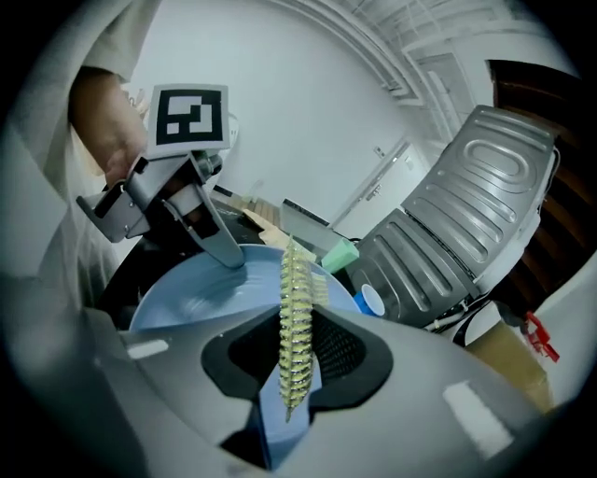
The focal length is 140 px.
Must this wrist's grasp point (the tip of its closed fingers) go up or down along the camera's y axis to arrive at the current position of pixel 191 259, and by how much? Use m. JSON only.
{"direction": "up", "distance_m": 0.027}

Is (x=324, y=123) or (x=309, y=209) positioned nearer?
(x=324, y=123)

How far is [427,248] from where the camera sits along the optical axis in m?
0.441

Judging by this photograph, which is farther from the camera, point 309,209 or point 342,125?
point 309,209

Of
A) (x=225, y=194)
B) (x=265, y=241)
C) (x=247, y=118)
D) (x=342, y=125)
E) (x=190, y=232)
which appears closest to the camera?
(x=190, y=232)

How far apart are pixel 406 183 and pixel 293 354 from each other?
114.17 inches

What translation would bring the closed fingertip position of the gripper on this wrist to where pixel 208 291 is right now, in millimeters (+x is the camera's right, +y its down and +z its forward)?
(-108, 18, 42)

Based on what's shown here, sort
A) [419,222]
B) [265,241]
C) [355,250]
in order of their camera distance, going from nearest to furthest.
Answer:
[265,241] → [355,250] → [419,222]

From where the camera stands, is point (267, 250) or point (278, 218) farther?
point (278, 218)

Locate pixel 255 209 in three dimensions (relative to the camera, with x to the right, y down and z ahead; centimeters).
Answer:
(-61.0, -32.8, 178.7)

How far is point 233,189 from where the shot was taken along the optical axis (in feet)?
6.015

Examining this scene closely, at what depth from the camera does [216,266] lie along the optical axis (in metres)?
0.150

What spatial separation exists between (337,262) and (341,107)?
78.42 inches

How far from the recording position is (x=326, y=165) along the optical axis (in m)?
1.832

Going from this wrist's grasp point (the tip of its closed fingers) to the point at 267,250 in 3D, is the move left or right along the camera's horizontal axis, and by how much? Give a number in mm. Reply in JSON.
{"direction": "left", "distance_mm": 40}

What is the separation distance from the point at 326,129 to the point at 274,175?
0.911 m

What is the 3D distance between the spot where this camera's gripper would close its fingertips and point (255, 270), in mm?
94

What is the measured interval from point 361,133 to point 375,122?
0.266 metres

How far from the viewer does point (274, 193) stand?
1.977 m

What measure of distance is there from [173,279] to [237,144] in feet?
6.308

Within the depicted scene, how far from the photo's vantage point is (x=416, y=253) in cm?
47.6

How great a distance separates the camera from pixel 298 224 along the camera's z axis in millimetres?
2022

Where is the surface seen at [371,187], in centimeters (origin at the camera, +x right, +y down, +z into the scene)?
(112.7, -76.1, 207.0)

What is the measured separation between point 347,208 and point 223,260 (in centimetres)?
233.8

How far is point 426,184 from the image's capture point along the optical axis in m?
0.508

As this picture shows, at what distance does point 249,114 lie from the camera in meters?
1.299

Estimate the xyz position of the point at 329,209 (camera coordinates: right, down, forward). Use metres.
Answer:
(0.460, -0.407, 2.256)
